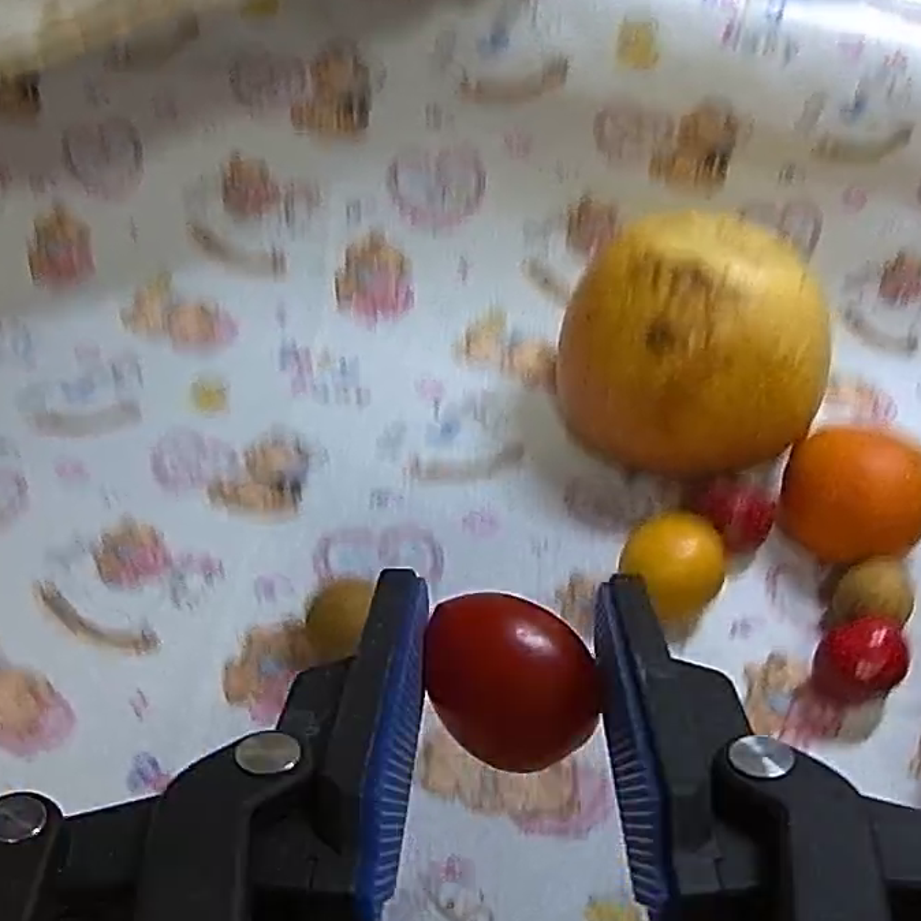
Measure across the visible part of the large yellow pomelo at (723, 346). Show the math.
Physical size ≈ 8.2 cm
Edges: (562, 327), (829, 360)
Apparent size = √((829 − 562)² + (360 − 327)²) = 269 px
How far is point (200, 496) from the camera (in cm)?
24.3
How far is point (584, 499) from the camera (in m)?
0.262
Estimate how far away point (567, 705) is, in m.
0.107
